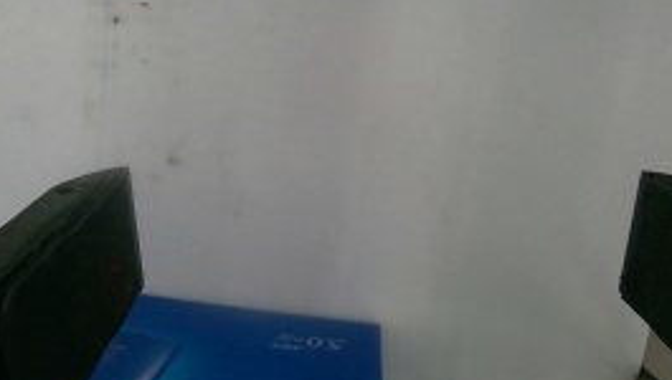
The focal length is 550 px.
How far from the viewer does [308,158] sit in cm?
28.1

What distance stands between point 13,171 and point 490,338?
10.62 inches

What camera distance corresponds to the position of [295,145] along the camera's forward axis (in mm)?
279

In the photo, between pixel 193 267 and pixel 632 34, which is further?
pixel 193 267

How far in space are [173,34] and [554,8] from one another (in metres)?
0.186

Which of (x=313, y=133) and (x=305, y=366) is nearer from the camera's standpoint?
(x=305, y=366)

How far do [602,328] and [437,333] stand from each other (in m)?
0.086

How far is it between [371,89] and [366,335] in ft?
0.410

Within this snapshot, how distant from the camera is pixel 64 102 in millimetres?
280

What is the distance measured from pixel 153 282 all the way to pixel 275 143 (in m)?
0.103

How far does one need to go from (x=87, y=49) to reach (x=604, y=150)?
0.869ft

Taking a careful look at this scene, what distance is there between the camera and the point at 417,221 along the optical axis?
28.6cm

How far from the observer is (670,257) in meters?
0.084

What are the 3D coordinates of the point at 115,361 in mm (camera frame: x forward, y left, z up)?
(239, 95, -74)

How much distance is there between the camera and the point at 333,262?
29.3cm

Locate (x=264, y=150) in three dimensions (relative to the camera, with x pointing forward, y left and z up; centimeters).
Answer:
(28.1, 3.6, 2.0)

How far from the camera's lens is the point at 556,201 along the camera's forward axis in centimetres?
28.0

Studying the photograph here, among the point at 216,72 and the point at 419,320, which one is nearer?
the point at 216,72

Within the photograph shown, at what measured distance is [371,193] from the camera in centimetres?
28.3

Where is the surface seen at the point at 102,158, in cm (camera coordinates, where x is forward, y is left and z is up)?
(28.6, 12.3, 1.7)

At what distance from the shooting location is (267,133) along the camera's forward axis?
0.279 meters
